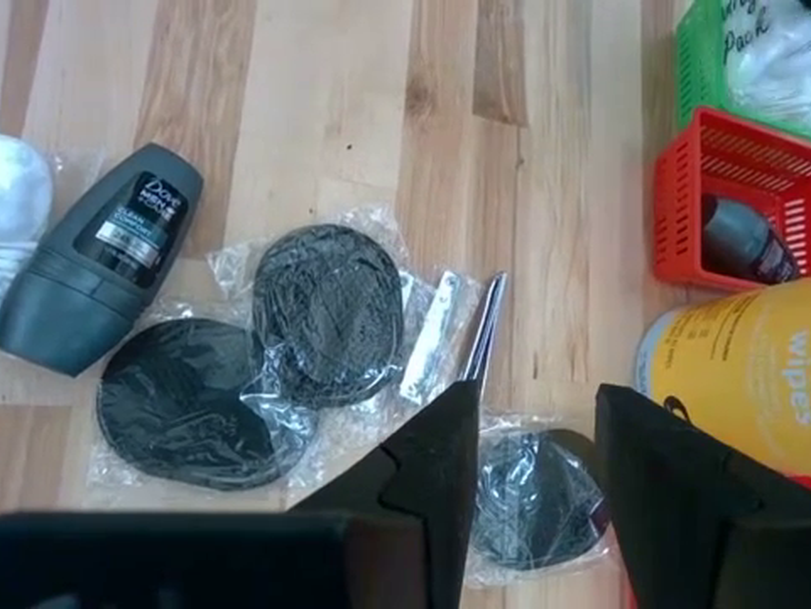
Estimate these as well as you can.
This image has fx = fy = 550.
Operator: how big is the grey deodorant stick near x=97, y=254 lengthwise
Robot: 10.7 cm
